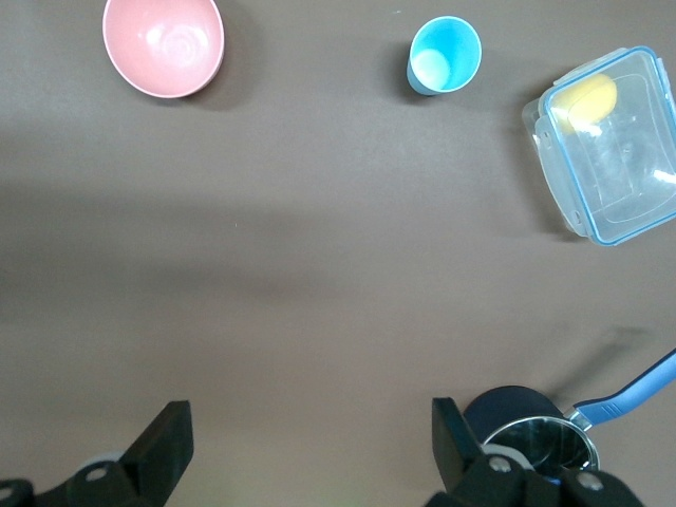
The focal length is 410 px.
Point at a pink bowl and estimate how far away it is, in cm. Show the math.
Position in the image: (165, 44)
Endpoints: (107, 49), (223, 49)
Size in pixels = 223 - 107 = 116 px
Real size ~ 12.7 cm
Depth = focal length * real size / size in pixels = 410 * 12.7 / 116 = 44.9 cm
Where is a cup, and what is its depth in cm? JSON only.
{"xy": [445, 58], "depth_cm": 49.8}
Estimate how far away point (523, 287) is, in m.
0.568
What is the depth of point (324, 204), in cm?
54.1
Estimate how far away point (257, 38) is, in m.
0.498
